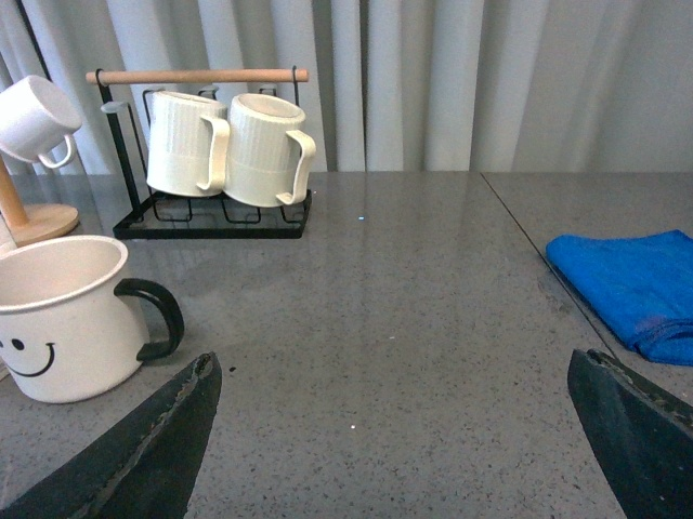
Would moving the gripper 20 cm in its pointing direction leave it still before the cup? no
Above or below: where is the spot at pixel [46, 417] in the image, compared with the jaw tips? below
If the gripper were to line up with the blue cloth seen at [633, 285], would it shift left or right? right
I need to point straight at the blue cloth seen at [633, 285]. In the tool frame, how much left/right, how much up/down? right: 24.2 cm / down: 13.4 cm
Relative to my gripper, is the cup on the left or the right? left
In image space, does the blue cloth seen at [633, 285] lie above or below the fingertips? above
